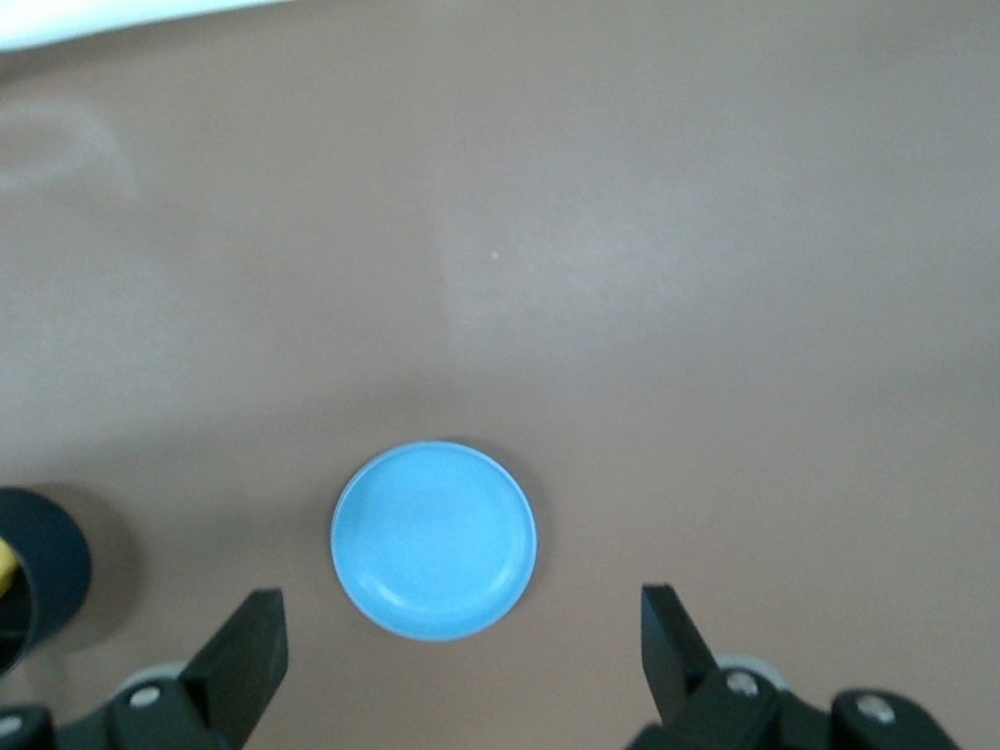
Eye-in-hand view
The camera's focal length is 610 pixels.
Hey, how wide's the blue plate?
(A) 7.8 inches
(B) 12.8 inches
A
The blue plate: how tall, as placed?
0.7 inches
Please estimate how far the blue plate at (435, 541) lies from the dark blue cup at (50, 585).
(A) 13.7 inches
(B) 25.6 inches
A
